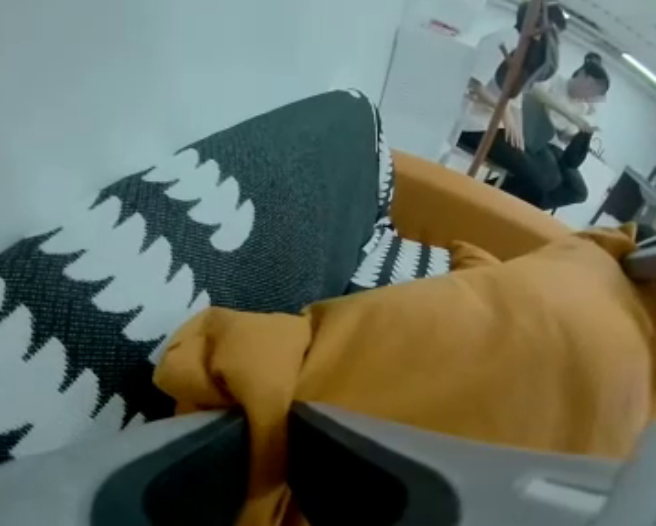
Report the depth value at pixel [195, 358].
4.0 in
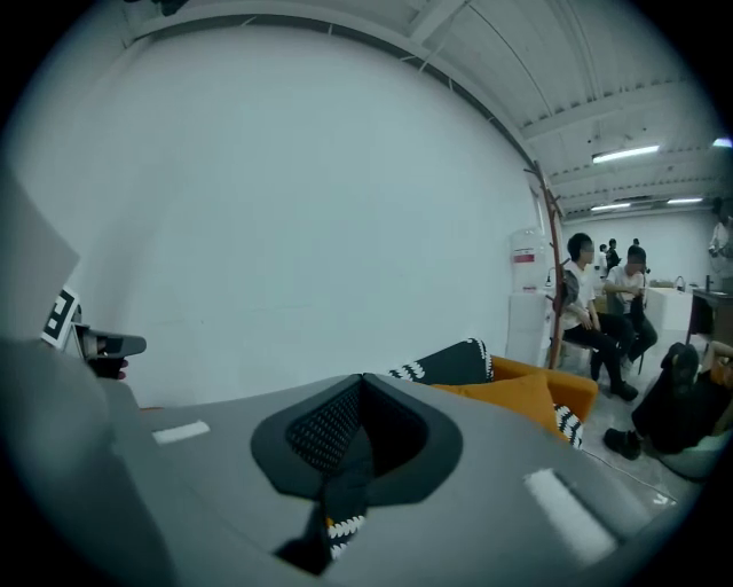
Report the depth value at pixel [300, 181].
18.9 in
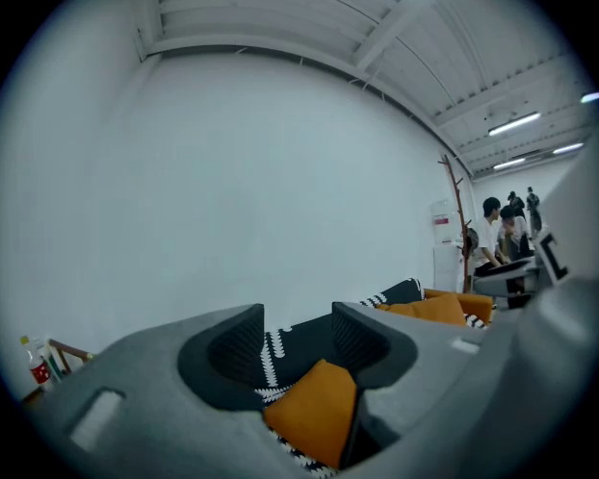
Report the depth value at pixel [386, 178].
40.3 in
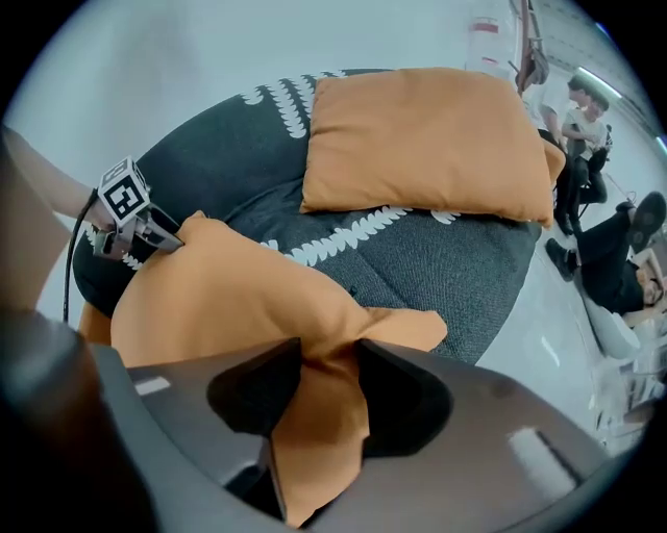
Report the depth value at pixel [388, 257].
9.2 in
